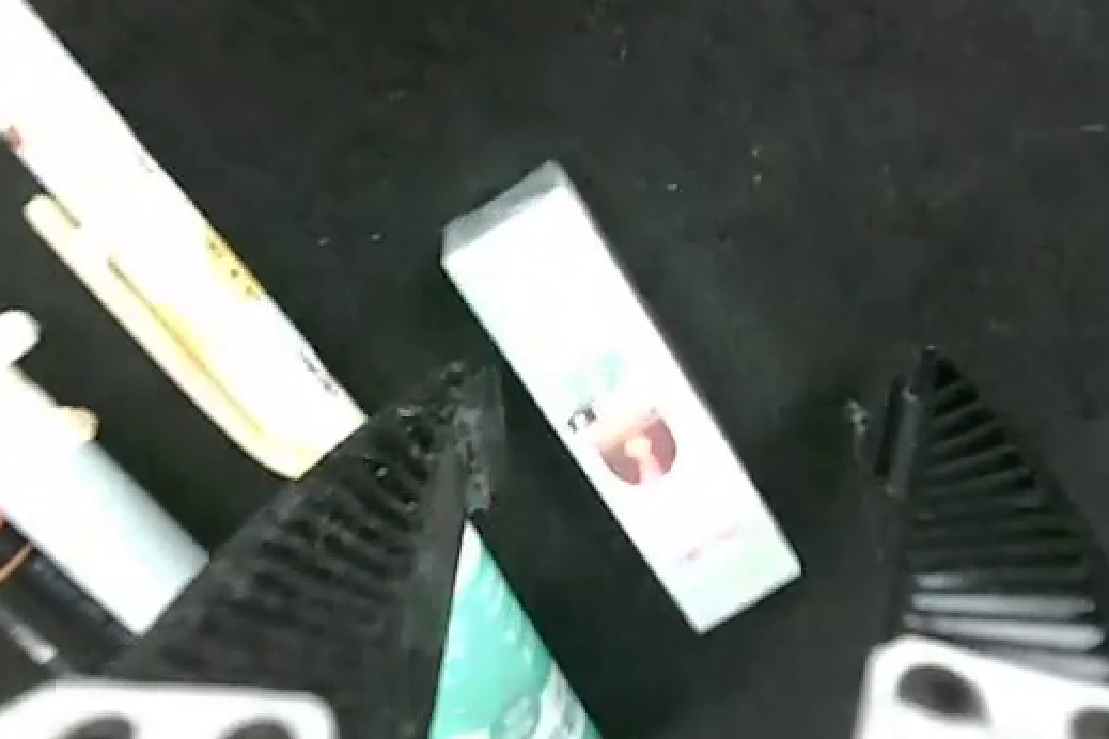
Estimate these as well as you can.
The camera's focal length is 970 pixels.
**Question:** The length of the eraser is what, in millimeters? Tell me briefly.
**Answer:** 65 millimeters or so.

**Question:** What's the minimum gripper opening that fits around the eraser, in millimeters? Tell me briefly.
**Answer:** 18 millimeters

